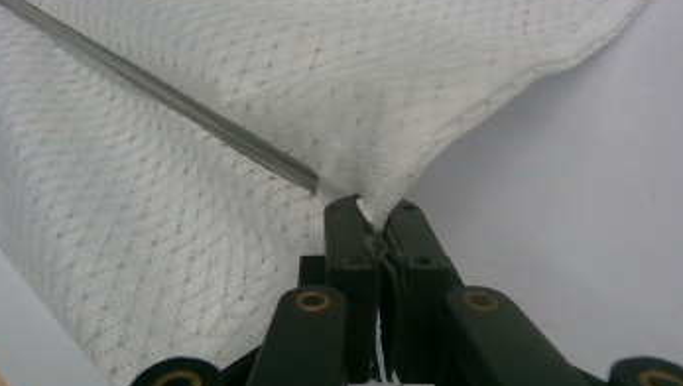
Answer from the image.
front-most of the spot at (115,85), the spot at (666,197): The spot at (666,197).
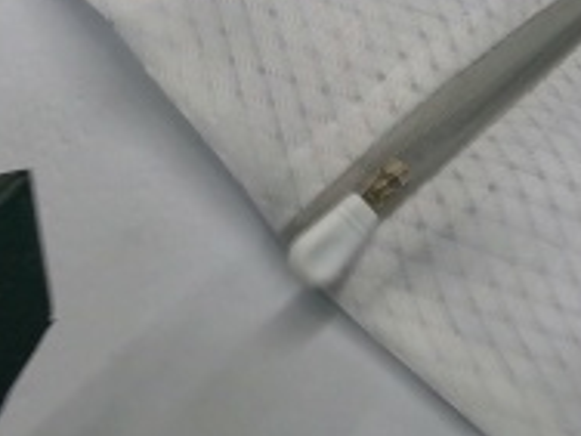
front-most of the spot at (44,418), the spot at (344,159): The spot at (44,418).
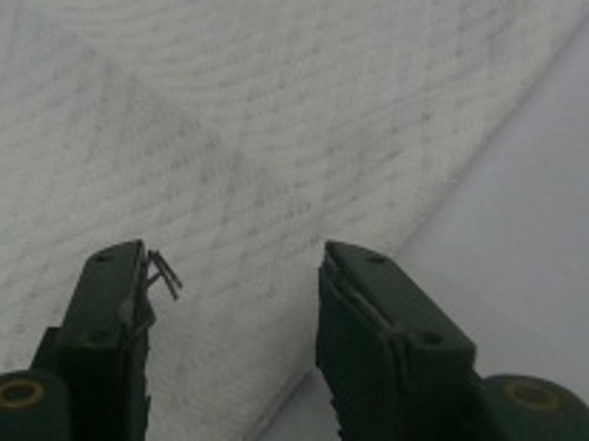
front-most of the spot at (416,24), the spot at (109,357): The spot at (109,357).
